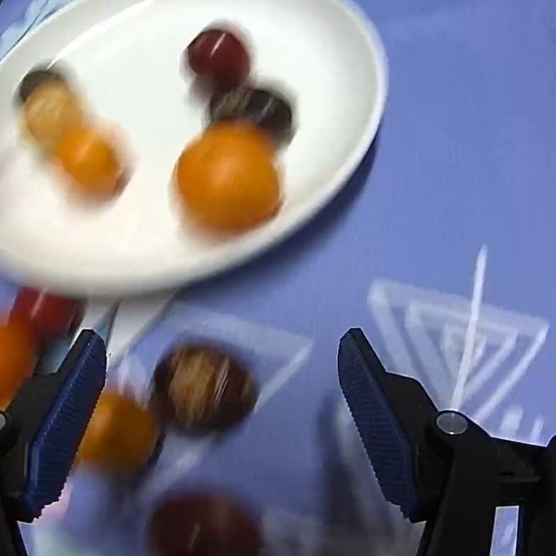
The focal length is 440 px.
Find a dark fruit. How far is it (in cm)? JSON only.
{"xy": [219, 57], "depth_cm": 22.1}
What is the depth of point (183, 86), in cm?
25.7
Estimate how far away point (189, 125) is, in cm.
23.8
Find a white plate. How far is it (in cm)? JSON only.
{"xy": [124, 38], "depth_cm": 29.4}
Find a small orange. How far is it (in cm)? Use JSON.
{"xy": [227, 179], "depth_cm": 16.7}
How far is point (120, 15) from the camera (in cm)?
29.8
